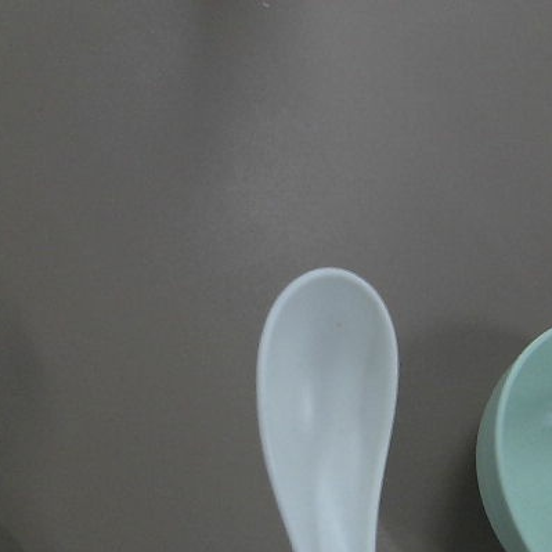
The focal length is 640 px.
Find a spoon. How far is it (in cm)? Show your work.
Position in the image: (329, 352)
Edges: (267, 466), (383, 466)
Span in pixels = 383 - 267 = 116 px
Physical span ≈ 3.1 cm
Distance from the camera = focal length × physical span / span in pixels = 640 × 3.1 / 116 = 17.1 cm
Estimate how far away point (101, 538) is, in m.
0.261
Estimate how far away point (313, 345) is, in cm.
18.5
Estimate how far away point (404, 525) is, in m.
0.294
